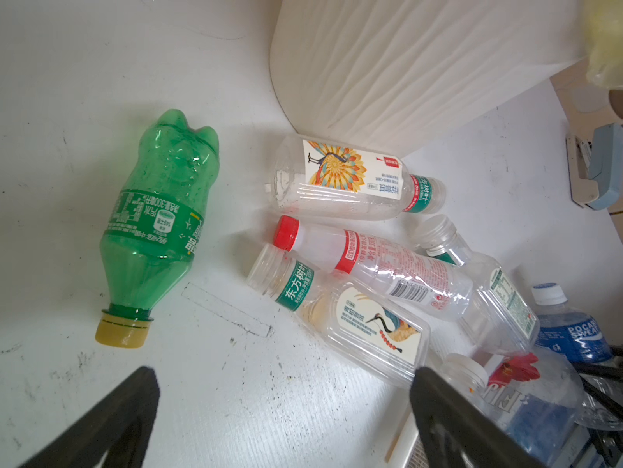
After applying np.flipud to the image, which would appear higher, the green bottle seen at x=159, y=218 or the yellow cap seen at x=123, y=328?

the yellow cap

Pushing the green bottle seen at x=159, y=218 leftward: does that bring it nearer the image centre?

no

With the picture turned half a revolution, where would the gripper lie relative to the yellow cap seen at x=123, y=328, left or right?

left

